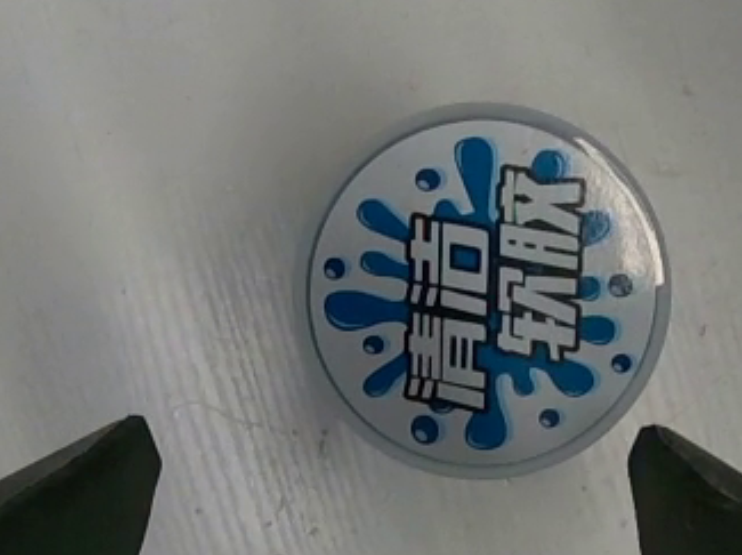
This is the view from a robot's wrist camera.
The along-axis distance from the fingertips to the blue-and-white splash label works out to 0.8 inches.
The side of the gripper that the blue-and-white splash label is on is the right.
